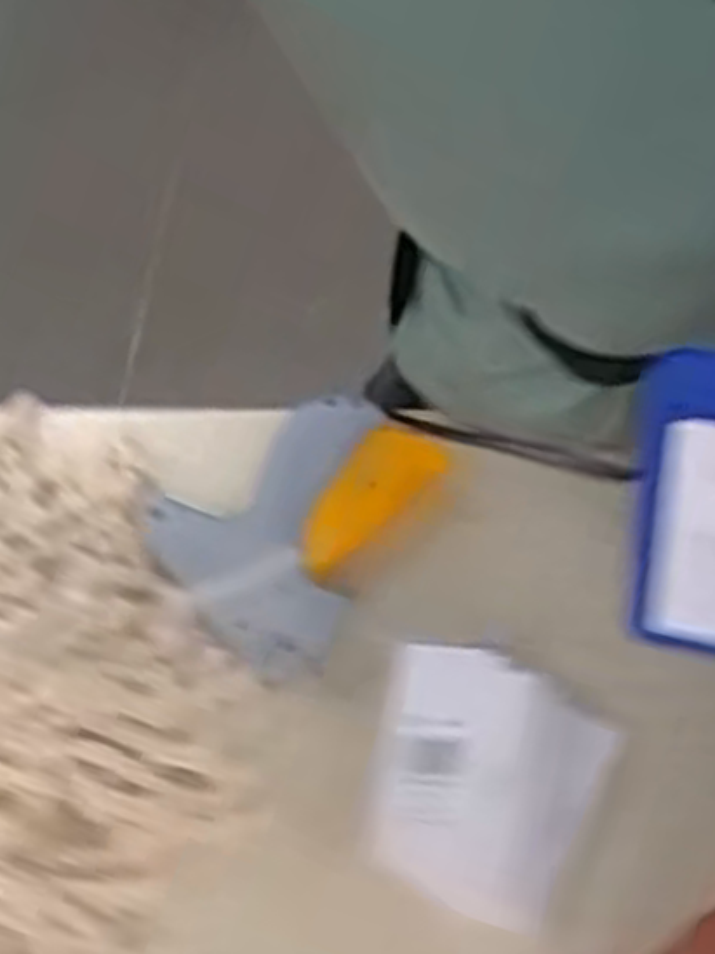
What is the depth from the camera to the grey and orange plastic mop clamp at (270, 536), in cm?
52.9
